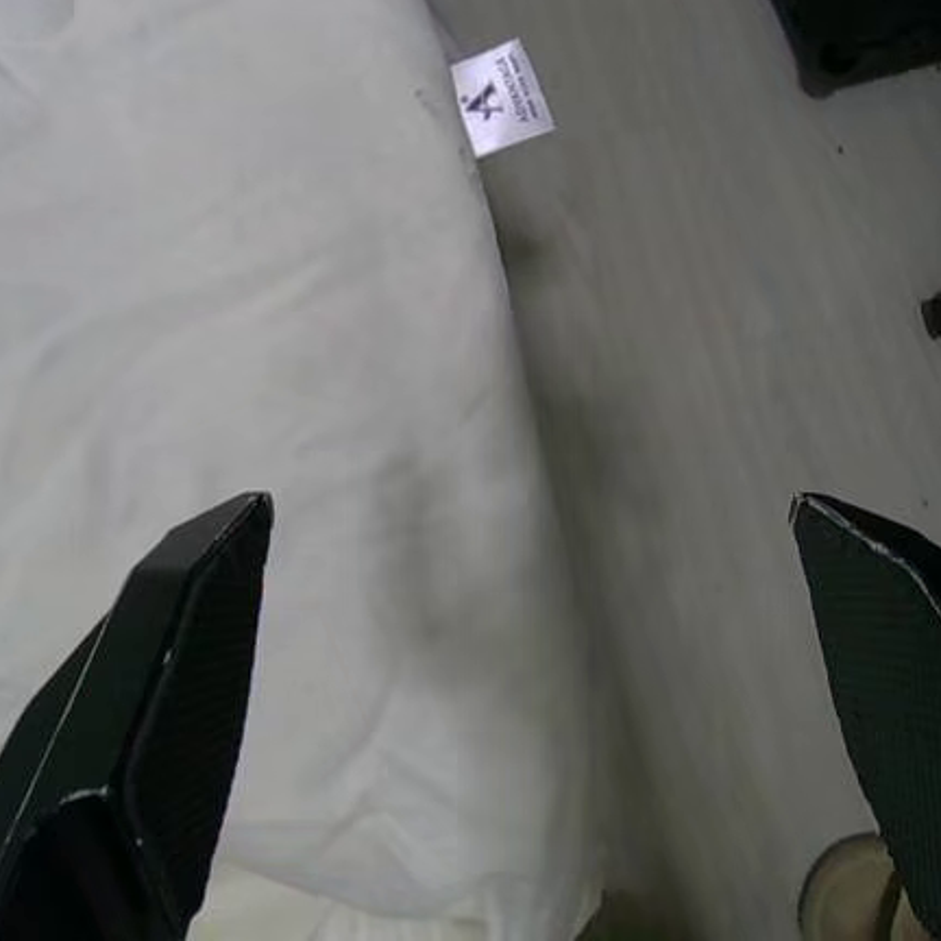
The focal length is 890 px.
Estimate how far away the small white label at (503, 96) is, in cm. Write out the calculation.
Physical size ≈ 2.6 cm
Edge pixels: (462, 112), (537, 83)
Apparent size = √((537 - 462)² + (112 - 83)²) = 80 px
Distance = focal length · physical size / apparent size = 890 · 2.6 / 80 = 28.9 cm
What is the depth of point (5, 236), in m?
0.268
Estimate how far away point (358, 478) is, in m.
0.260
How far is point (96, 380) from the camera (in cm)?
25.7
